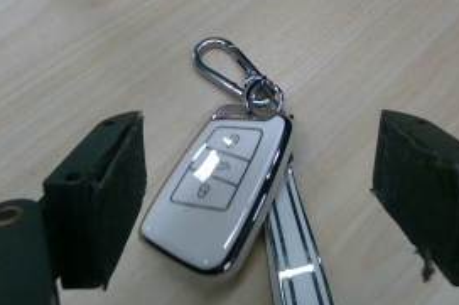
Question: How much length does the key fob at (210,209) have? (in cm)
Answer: 6.3 cm

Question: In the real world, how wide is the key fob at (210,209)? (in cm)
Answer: 3.8 cm

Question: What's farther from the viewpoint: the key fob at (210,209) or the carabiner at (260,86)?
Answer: the carabiner

